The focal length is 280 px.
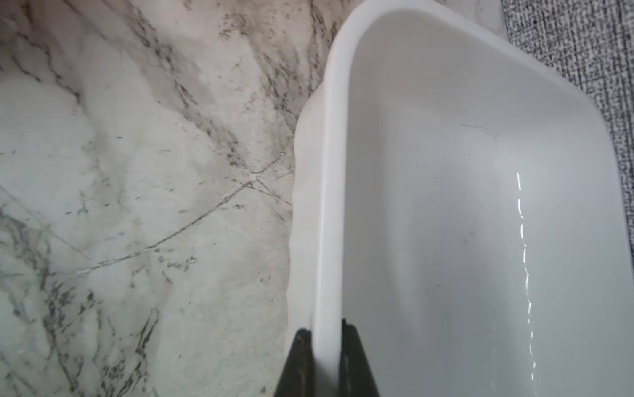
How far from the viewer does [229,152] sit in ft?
0.56

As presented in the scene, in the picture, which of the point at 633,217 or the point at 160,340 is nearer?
the point at 160,340

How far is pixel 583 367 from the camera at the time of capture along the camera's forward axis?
18.2cm

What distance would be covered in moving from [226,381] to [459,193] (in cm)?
18.0

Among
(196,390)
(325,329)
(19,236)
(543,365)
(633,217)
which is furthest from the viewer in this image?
(633,217)

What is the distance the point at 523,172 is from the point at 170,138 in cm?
24.0

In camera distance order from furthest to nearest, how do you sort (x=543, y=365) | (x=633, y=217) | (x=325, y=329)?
(x=633, y=217), (x=543, y=365), (x=325, y=329)

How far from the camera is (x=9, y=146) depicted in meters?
0.13

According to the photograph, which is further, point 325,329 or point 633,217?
point 633,217

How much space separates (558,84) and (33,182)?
0.29 m

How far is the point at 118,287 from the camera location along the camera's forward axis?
0.15 metres

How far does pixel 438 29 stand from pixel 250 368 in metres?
0.20

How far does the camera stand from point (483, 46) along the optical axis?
0.14m

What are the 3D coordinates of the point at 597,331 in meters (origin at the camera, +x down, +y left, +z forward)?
(0.078, -0.177, 0.178)

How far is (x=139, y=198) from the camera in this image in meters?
0.15

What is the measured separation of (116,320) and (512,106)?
260 millimetres

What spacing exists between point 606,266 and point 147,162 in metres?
0.28

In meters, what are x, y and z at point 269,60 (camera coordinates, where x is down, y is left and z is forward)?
(-0.082, 0.030, 0.177)

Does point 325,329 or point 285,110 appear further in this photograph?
point 285,110

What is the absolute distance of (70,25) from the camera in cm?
13.9

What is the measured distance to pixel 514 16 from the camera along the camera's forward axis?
0.28 m

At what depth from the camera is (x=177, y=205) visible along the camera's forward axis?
159mm

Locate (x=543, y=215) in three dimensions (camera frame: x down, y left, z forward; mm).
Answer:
(11, -164, 201)
